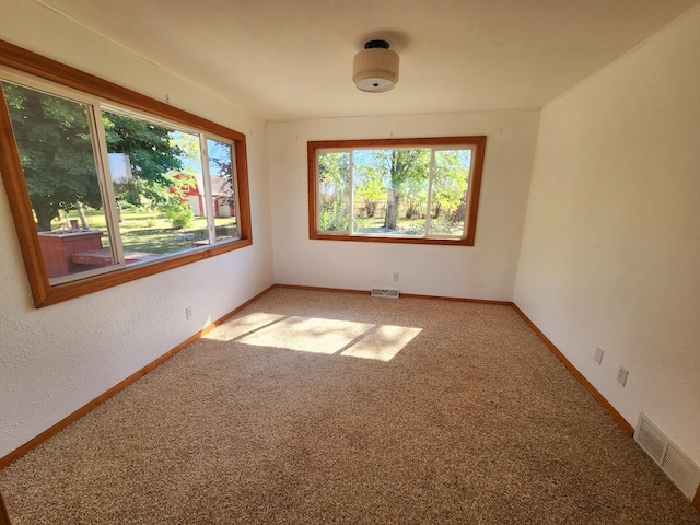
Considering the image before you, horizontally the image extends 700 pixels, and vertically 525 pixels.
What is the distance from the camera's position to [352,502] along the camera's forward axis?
135 cm

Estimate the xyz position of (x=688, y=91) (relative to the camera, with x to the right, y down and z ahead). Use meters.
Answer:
(1.75, -0.88, 1.49)

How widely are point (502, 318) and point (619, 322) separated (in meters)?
1.53

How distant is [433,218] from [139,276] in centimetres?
324

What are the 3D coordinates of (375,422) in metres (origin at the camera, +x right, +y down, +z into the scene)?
(0.16, 1.01, 1.83)

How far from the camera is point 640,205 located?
1.75 m

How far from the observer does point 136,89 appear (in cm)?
210

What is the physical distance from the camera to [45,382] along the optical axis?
1.65 m

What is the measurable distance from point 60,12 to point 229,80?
1084 mm

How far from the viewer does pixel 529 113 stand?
3.26 meters

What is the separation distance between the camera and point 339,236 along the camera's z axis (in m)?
4.09

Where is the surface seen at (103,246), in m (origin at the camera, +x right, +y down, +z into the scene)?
(-1.74, -0.11, 2.05)

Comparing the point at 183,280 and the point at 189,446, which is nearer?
the point at 189,446

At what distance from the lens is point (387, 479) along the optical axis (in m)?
1.46

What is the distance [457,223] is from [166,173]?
3279 millimetres

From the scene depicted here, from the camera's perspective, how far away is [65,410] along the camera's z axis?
1.77m

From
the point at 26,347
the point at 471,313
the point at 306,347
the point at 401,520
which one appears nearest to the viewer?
the point at 401,520

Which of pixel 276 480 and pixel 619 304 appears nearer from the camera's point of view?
pixel 276 480

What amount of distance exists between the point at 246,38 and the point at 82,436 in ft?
8.55

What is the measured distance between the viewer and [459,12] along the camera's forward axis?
1551 millimetres

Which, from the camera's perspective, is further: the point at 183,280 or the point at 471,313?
the point at 471,313

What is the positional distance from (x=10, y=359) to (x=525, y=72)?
3.81 metres

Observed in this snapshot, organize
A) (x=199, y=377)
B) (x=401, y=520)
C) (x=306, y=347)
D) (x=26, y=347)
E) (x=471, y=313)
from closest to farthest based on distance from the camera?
(x=401, y=520) → (x=26, y=347) → (x=199, y=377) → (x=306, y=347) → (x=471, y=313)
